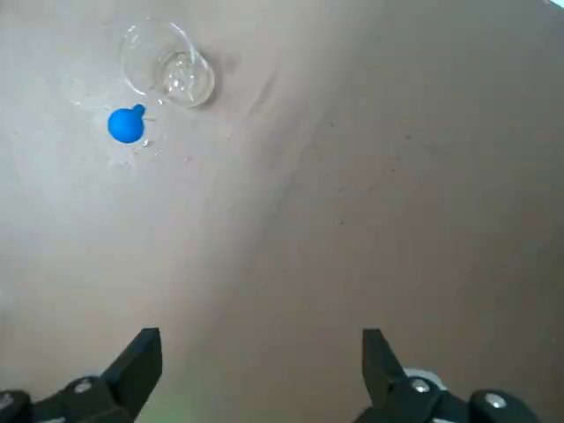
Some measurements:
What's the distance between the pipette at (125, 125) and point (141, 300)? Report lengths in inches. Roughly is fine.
About 14 in, straight-line.

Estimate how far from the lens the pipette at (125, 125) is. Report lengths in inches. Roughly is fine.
Looks like 13 in.

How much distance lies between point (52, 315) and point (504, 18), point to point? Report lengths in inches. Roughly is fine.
They're about 34 in apart.

